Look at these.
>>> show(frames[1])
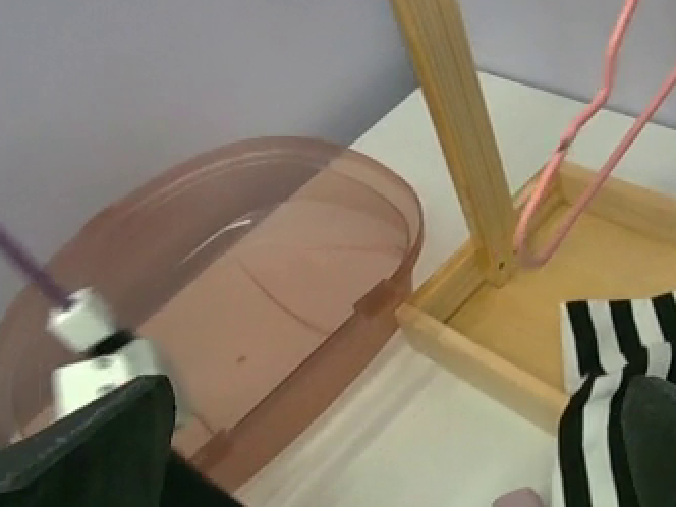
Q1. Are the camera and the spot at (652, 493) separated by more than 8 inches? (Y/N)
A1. N

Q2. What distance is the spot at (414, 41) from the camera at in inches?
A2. 23

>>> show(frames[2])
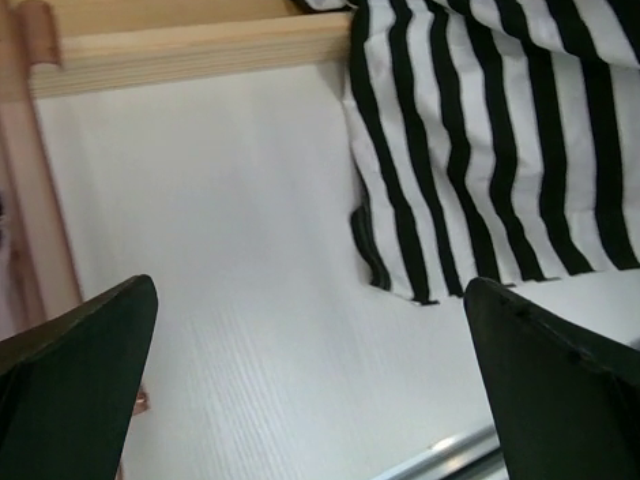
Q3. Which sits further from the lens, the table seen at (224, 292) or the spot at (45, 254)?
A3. table seen at (224, 292)

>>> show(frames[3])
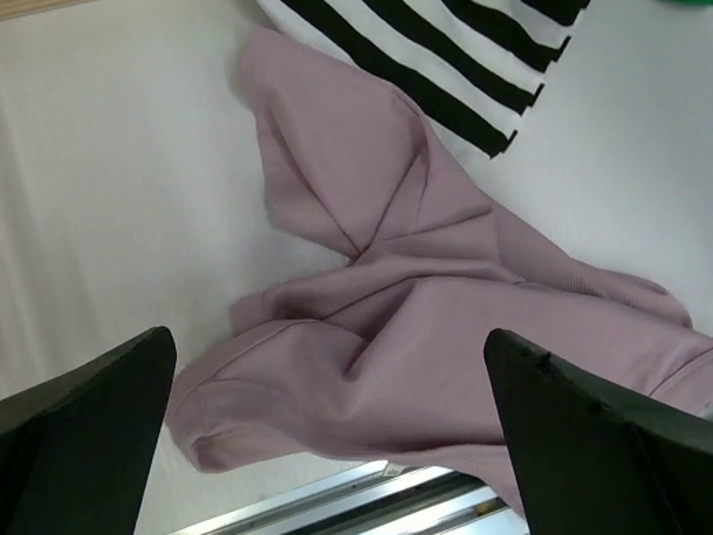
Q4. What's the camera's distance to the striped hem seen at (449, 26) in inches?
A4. 14

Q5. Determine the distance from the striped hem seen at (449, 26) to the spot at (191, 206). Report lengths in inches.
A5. 8

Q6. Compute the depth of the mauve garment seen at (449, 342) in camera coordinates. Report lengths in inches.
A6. 12

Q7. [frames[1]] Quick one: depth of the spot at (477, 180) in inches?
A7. 27

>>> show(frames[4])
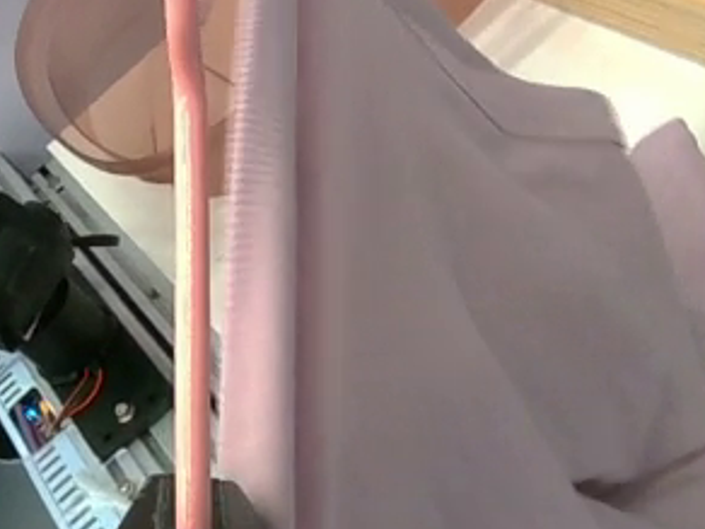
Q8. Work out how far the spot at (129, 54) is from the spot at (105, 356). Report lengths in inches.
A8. 14

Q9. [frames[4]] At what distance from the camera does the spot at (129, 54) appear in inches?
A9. 35

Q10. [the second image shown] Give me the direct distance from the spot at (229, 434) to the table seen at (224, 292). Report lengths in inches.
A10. 4

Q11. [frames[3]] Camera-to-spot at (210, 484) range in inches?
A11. 13

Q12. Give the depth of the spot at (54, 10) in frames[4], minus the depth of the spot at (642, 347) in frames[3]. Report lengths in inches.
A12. 18

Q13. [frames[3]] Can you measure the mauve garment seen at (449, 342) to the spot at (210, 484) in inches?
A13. 7

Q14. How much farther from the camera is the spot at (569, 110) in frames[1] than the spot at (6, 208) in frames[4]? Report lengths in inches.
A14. 13

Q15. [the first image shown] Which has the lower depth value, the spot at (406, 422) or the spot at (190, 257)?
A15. spot at (406, 422)

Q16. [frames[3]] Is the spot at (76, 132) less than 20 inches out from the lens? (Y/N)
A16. Y

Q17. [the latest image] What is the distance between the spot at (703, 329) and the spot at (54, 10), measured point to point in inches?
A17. 23

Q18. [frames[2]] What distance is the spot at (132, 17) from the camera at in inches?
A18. 16

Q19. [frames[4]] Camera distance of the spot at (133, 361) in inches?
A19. 26

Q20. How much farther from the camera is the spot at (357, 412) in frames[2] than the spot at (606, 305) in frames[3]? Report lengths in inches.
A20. 3

